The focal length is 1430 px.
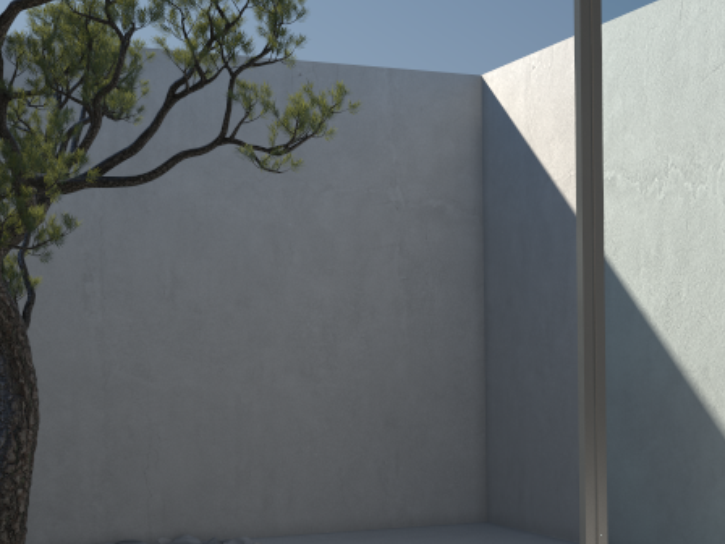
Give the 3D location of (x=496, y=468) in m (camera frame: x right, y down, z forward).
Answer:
(0.81, 1.20, 8.62)

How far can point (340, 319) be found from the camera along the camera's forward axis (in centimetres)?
849

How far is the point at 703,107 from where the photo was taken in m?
2.53

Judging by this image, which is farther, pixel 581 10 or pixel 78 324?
pixel 78 324

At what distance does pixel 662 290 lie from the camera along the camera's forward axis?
248 centimetres

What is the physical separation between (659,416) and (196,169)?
6012mm

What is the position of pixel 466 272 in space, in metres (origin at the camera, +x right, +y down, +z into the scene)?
(0.64, 0.01, 8.78)

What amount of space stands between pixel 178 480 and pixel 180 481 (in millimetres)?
15

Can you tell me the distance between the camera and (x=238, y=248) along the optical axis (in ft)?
27.2

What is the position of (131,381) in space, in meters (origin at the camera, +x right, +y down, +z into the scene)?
(-1.26, 0.61, 8.04)

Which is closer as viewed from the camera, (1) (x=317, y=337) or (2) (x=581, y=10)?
(2) (x=581, y=10)

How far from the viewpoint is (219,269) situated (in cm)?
825

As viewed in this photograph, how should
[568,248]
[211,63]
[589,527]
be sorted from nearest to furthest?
[589,527] < [211,63] < [568,248]

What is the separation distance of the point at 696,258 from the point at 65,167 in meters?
2.42

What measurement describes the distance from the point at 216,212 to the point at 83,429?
1.42 meters

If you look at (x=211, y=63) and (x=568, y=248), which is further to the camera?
(x=568, y=248)

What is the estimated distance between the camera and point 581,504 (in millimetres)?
2400

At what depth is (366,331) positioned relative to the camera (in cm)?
854

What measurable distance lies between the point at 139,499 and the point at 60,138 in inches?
128

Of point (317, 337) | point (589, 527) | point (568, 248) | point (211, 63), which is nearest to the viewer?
point (589, 527)

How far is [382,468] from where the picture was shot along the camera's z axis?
8.52 metres

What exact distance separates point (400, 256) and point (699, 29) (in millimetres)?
6123

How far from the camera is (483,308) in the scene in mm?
8810
